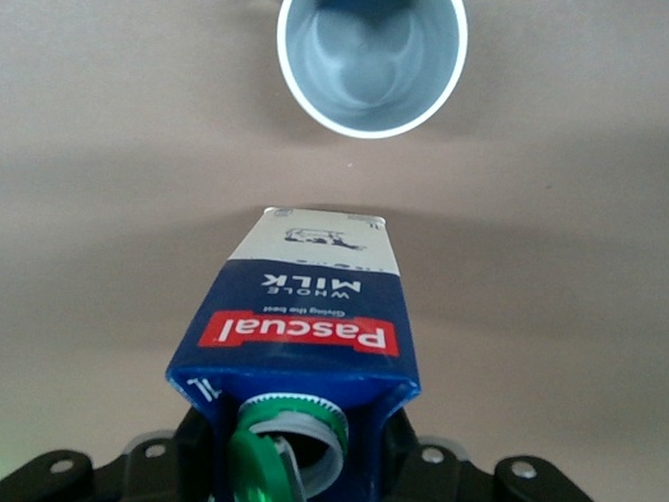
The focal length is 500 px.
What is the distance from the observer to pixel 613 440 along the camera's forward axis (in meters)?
0.396

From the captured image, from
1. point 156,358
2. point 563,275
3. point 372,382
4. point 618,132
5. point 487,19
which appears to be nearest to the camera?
point 372,382

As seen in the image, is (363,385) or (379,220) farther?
(379,220)

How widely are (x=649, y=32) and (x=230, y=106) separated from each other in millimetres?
259

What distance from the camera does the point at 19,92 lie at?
31.5 centimetres

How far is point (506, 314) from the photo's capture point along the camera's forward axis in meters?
0.360

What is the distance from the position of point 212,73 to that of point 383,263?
0.607 feet

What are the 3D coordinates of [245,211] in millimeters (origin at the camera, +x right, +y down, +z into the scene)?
(-61, -27, 339)

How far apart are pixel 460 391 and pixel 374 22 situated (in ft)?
0.891

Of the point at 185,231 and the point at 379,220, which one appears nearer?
the point at 379,220

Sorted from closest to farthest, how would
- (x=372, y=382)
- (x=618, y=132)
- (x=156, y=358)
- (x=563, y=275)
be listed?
(x=372, y=382)
(x=618, y=132)
(x=563, y=275)
(x=156, y=358)

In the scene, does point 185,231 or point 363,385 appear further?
point 185,231

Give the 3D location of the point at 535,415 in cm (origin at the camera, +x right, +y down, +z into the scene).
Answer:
(15.8, 12.9, 39.0)

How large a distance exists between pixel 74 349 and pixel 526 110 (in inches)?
14.55

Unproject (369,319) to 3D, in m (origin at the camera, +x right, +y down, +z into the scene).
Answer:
(0.011, 0.022, 0.158)

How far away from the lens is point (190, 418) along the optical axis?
0.443 feet

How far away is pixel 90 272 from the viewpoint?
359 millimetres

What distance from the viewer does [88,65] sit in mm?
308

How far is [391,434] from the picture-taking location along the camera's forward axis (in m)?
0.129

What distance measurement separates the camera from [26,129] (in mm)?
323

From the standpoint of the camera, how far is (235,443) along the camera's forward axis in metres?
0.125

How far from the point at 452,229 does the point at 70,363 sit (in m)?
0.309

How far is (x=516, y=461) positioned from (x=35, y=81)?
0.345 m
